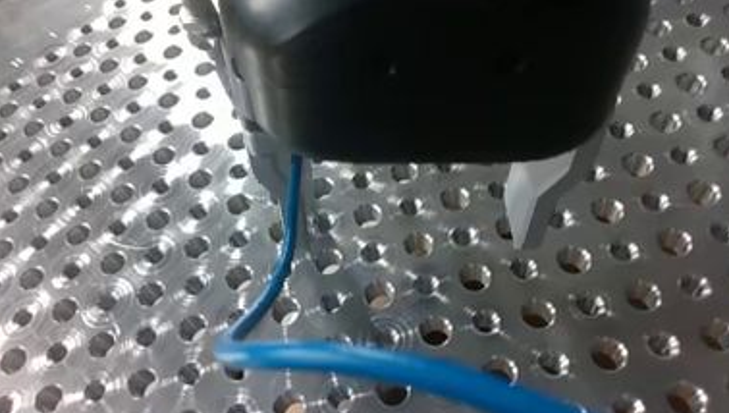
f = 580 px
Judging by eye, the point at (x=22, y=327) is 18.5cm from the camera.
Along the camera's viewing axis, the point at (x=243, y=344) is 16.8cm out.
In camera coordinates, the perforated table seen at (x=97, y=275) has a depth of 19.1cm.
The Euclidean distance from the perforated table seen at (x=97, y=275) to the point at (x=243, y=344) measures 6.0cm.
The point at (x=197, y=97) appears at a camera distance of 23.1cm.
